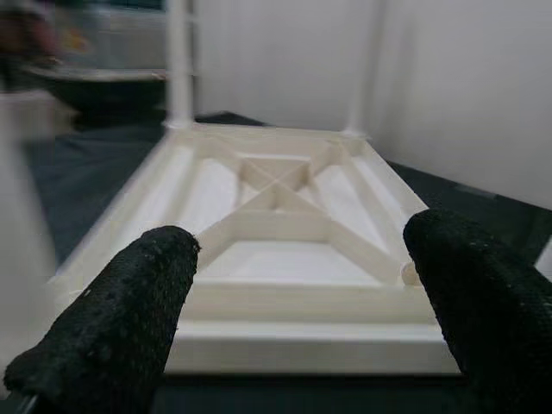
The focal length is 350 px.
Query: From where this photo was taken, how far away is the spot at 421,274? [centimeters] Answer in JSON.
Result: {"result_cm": 9.6}
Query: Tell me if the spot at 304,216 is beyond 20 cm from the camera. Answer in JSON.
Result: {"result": true}
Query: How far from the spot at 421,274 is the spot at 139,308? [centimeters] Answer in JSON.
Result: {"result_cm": 7.2}
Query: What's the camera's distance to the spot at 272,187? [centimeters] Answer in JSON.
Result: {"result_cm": 39.4}
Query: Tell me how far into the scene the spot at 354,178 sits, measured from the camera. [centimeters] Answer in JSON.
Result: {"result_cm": 49.0}
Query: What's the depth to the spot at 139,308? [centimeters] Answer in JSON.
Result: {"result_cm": 6.6}
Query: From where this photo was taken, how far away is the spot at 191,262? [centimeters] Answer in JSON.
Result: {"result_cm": 10.0}
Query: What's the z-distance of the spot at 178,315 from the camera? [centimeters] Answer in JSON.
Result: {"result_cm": 8.8}
